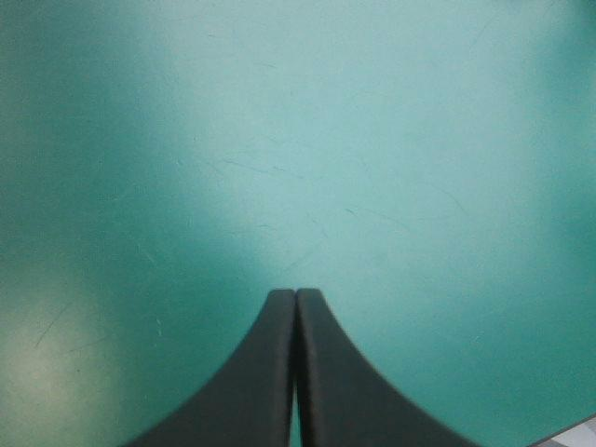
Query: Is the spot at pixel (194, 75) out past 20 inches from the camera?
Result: nope
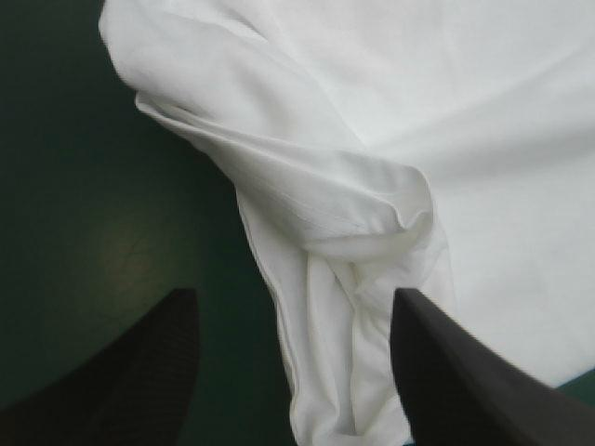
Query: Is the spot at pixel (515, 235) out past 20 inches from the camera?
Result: nope
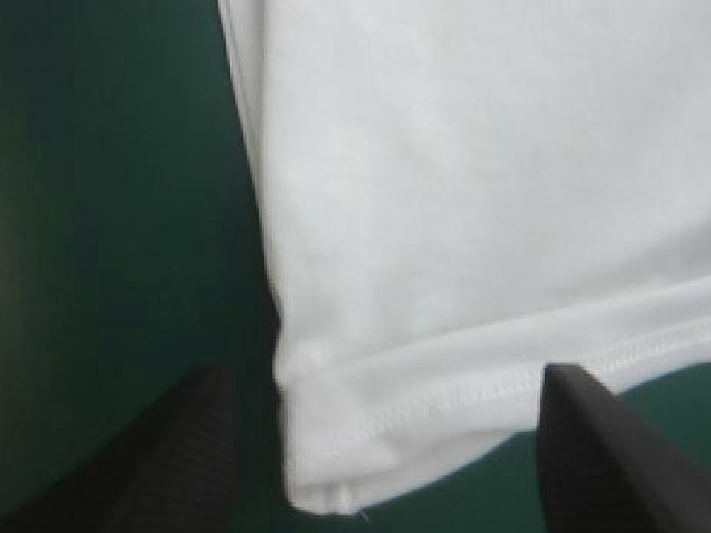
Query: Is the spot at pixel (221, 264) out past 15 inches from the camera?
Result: nope
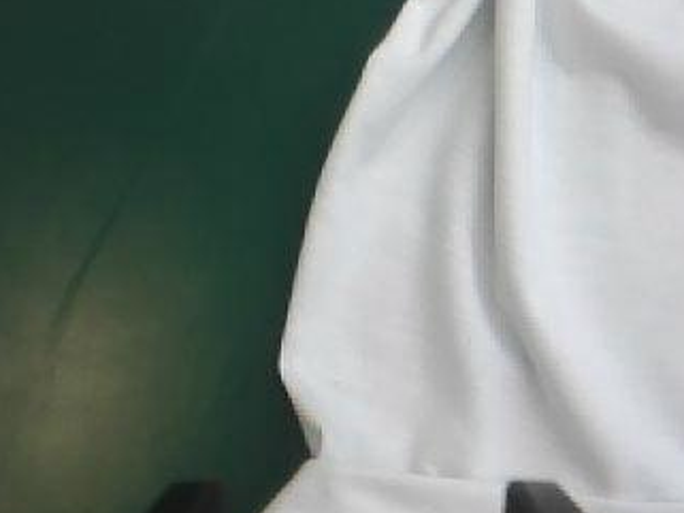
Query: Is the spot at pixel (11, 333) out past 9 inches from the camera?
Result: yep
